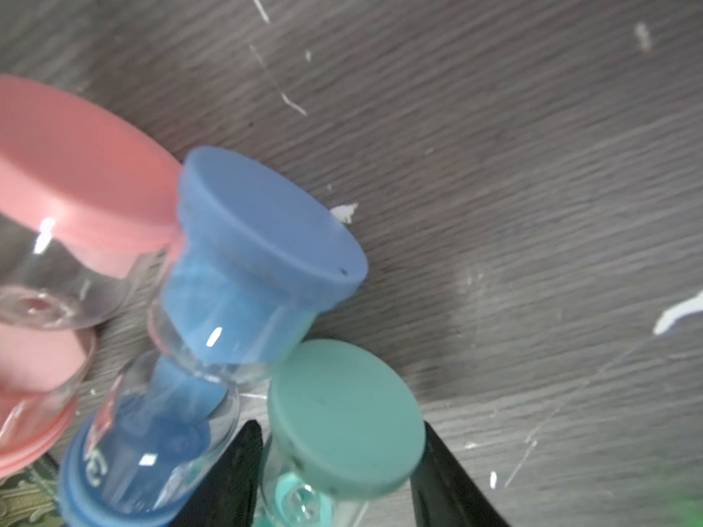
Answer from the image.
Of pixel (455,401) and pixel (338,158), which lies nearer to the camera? pixel (338,158)
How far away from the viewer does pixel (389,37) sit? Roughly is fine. roughly 71 millimeters
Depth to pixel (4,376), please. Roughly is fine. roughly 91 millimeters
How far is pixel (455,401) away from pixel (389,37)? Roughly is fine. roughly 106 millimeters
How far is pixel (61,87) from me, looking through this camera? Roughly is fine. roughly 81 millimeters
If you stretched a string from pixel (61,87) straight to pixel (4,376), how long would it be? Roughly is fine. roughly 85 millimeters
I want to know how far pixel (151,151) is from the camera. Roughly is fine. roughly 80 millimeters
